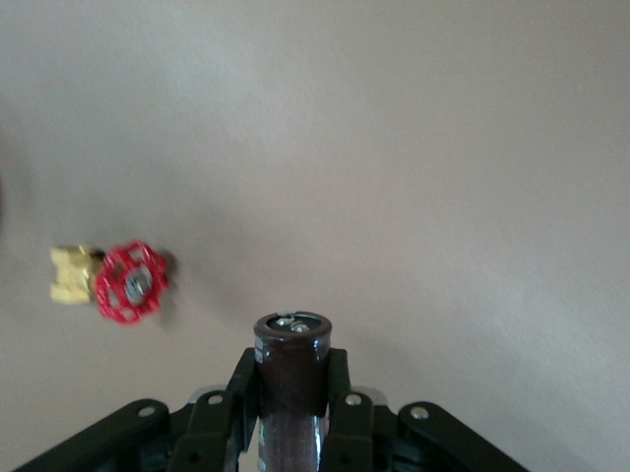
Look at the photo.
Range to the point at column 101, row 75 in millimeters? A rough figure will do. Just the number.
254
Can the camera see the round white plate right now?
no
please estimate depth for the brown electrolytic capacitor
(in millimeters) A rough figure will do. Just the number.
137
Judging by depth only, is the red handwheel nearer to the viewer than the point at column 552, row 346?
yes
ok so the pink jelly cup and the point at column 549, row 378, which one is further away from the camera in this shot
no pink jelly cup in view
